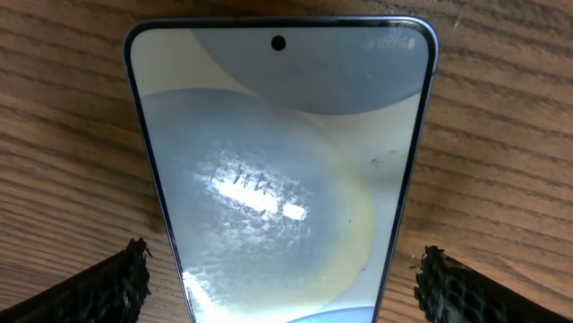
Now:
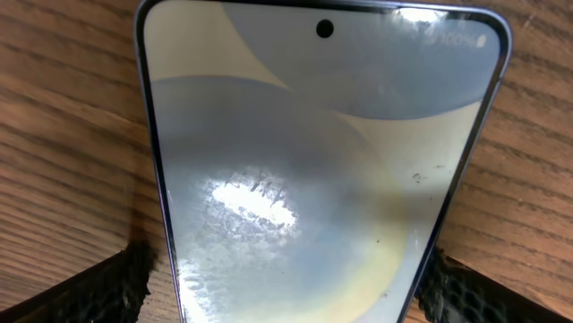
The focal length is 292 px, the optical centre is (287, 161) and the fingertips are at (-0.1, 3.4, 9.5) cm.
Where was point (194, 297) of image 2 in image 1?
[196, 280]
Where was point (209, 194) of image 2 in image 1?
[198, 188]
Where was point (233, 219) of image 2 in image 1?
[221, 209]
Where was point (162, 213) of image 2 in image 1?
[161, 208]
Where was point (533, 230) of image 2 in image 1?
[493, 203]
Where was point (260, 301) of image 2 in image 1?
[254, 281]
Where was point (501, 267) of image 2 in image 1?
[470, 239]
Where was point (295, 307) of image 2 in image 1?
[285, 284]
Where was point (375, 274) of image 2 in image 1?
[352, 251]
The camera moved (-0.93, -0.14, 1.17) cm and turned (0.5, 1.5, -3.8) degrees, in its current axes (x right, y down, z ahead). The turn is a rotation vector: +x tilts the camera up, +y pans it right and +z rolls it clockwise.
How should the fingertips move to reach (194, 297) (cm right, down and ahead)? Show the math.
In image 1: (196, 280)
Lens distortion: small
With the camera's turn undone = (196, 280) rotated by (-0.5, -1.5, 3.8) degrees = (179, 277)
Parallax in y = 277 - 297 = -20 px
Pixels from centre = 277 - 161 = 116 px
Depth = (focal length · move down - pixels from centre · move ahead) / parallax = (292 · (-0.14) - 116 · 1.17) / (-20) = (-40.88 - 135.72) / (-20) = -176.6 / (-20) = 8.8 cm
Right of the camera = (x - centre x) · depth / focal length = (194 - 287) · 8.8 / 292 = -2.8 cm
Down from the camera = (y - centre y) · depth / focal length = (297 - 161) · 8.8 / 292 = 4.1 cm
Offset = (right, down, depth) - fingertips = (-2.8, 4.1, 8.8) - (-0.1, 3.4, 9.5) = (-2.7, 0.7, -0.7) cm
Between the fingers? maybe
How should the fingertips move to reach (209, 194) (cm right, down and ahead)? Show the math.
In image 1: (198, 188)
Lens distortion: small
With the camera's turn undone = (198, 188) rotated by (-0.5, -1.5, 3.8) degrees = (188, 185)
Parallax in x = 188 - 209 = -21 px
Pixels from centre = 188 - 287 = -99 px
Depth = (focal length · move right - pixels from centre · move ahead) / parallax = (292 · (-0.93) - (-99) · 1.17) / (-21) = (-271.56 - (-115.83)) / (-21) = -155.73 / (-21) = 7.4 cm
Right of the camera = (x - centre x) · depth / focal length = (209 - 287) · 7.4 / 292 = -2.0 cm
Down from the camera = (y - centre y) · depth / focal length = (194 - 161) · 7.4 / 292 = 0.8 cm
Offset = (right, down, depth) - fingertips = (-2.0, 0.8, 7.4) - (-0.1, 3.4, 9.5) = (-1.9, -2.6, -2.1) cm
Between the fingers? no
